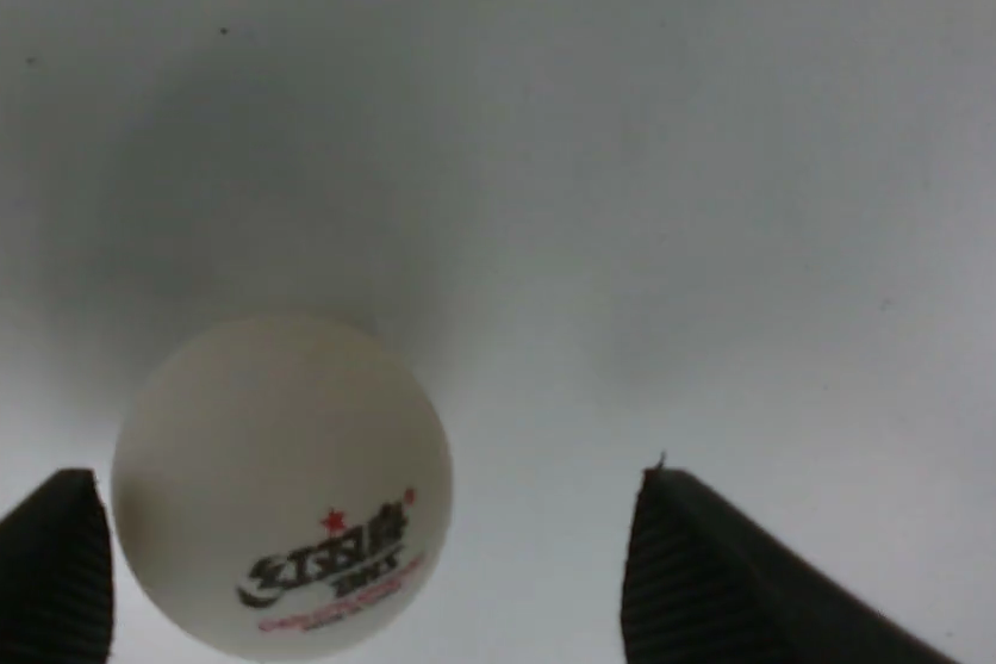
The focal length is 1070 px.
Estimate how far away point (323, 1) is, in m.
0.14
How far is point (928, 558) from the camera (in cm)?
16.0
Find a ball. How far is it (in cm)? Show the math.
Position in the image: (282, 448)
Endpoints: (112, 489), (450, 489)
Apparent size = 450 - 112 = 338 px
Real size ≈ 3.8 cm
Depth = focal length · real size / apparent size = 1070 · 3.8 / 338 = 12.0 cm
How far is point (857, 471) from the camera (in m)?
0.16
